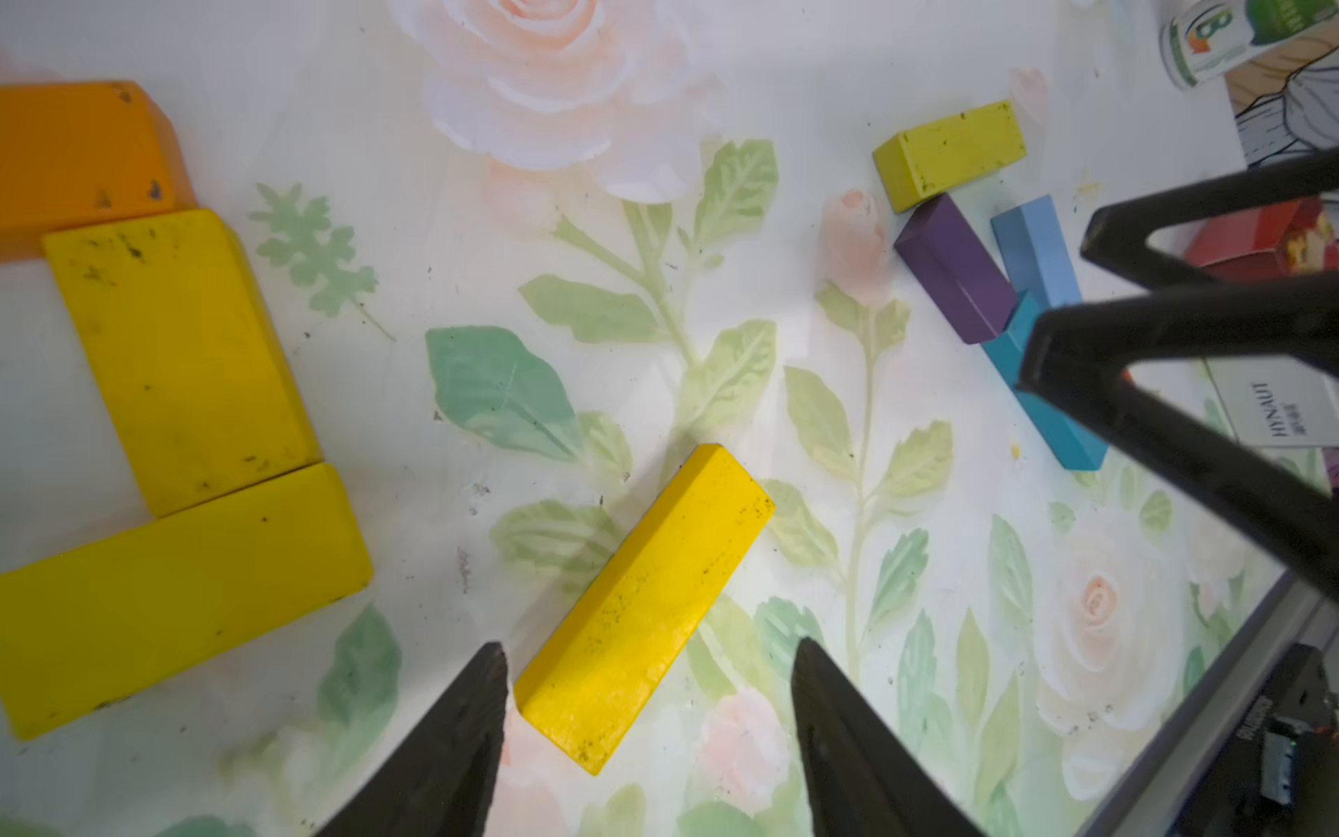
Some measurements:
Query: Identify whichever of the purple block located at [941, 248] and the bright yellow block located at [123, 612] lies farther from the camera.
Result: That would be the purple block.
